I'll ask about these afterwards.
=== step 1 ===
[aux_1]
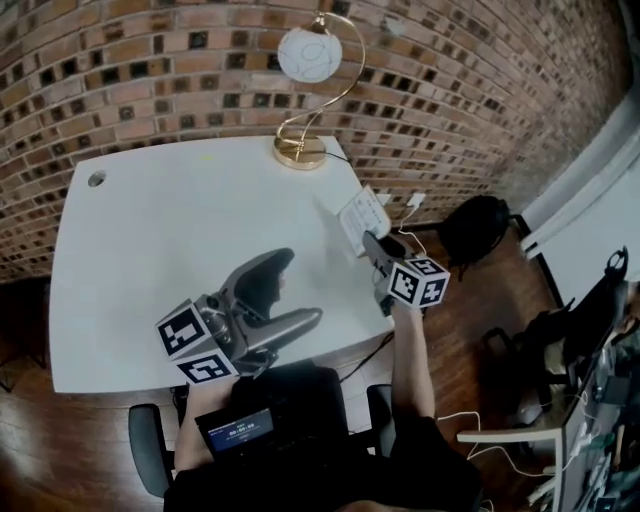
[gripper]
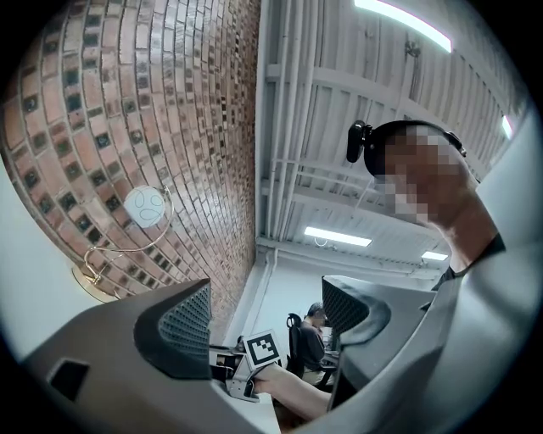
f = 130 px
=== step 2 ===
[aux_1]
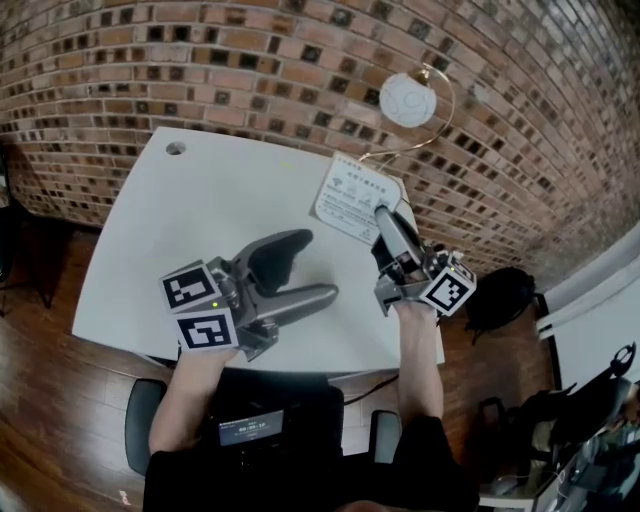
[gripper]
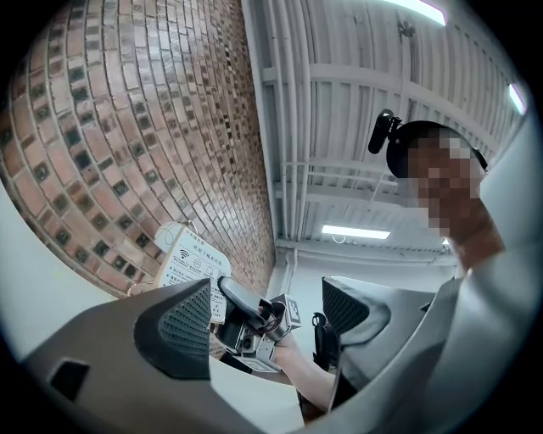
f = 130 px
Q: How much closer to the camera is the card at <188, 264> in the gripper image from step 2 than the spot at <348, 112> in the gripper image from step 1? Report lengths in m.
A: 1.13 m
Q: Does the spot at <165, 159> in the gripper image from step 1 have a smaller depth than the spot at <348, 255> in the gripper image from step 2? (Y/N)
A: Y
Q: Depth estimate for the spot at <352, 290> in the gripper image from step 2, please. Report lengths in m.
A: 0.08 m
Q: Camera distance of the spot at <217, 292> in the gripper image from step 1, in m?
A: 1.26 m
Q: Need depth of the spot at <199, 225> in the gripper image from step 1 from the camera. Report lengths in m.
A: 0.80 m
